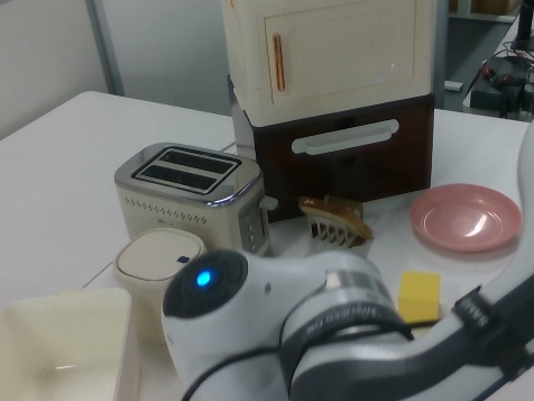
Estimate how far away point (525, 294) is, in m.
0.425
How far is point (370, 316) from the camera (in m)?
0.479
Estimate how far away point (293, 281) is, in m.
0.502
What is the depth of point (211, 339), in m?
0.476
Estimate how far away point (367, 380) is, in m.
0.427
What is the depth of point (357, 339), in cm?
45.8
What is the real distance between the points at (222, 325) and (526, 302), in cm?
20.0
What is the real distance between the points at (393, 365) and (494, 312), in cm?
7.1
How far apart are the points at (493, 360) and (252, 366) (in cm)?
16.8
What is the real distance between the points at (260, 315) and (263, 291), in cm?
1.7
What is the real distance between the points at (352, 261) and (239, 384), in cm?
12.6
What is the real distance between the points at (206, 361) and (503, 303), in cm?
20.6
